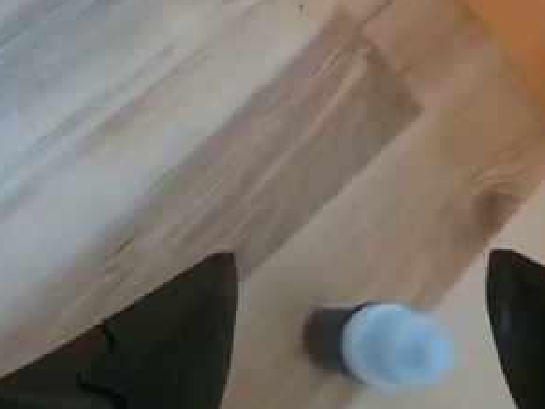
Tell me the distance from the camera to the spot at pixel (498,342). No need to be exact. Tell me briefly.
Approximately 98 mm.
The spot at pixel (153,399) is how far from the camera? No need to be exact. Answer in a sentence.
The depth is 70 mm.
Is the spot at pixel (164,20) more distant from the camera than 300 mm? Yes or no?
No.
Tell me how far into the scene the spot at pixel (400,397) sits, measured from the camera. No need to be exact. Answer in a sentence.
I'd say 160 mm.
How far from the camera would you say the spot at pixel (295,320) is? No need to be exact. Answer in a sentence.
It's 154 mm away.
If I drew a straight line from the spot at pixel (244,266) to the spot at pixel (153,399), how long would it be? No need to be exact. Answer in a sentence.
My estimate is 83 mm.
